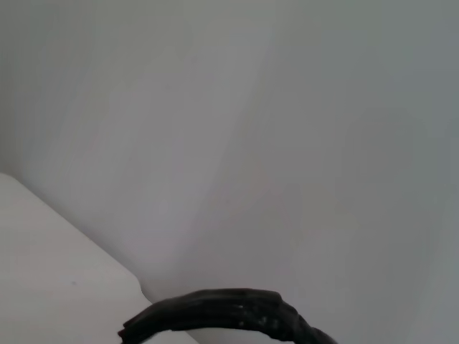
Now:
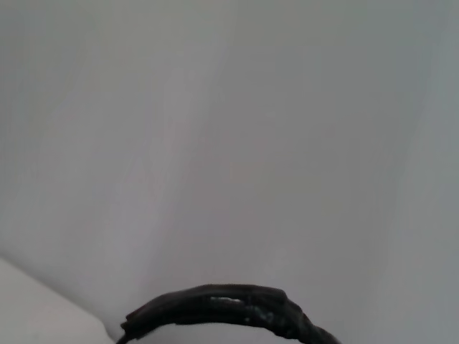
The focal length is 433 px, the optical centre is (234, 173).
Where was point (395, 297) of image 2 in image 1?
[445, 297]
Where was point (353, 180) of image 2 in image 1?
[414, 169]
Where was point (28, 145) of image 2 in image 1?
[82, 101]
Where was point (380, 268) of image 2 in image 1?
[432, 265]
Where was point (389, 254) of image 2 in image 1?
[444, 251]
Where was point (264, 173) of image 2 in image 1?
[317, 151]
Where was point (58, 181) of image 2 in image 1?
[108, 139]
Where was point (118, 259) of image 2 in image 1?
[159, 222]
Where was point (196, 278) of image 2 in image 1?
[235, 251]
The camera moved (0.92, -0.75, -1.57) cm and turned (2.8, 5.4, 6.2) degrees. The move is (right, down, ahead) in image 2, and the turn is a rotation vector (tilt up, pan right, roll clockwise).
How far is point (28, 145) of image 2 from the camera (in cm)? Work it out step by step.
Same point in image 1: (82, 101)
Lens distortion: small
Without the rotation = (82, 101) rotated by (-2.8, -5.4, -6.2) degrees = (30, 140)
Parallax in y = 140 − 145 = -5 px, too small to triangulate
Depth ≈ 71.2 cm
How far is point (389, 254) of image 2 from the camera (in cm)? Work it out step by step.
Same point in image 1: (444, 251)
Lens distortion: small
Without the rotation = (444, 251) rotated by (-2.8, -5.4, -6.2) degrees = (405, 249)
Parallax in x = 405 − 389 = 16 px
Pixels from centre = 405 − 234 = 171 px
Depth = (focal length × move right − pixels from centre × move ahead) ÷ parallax = (433 × 0.92 − 171 × (-1.57)) ÷ 16 = (398.36 − (-268.47)) ÷ 16 = 666.83 ÷ 16 = 41.7 cm
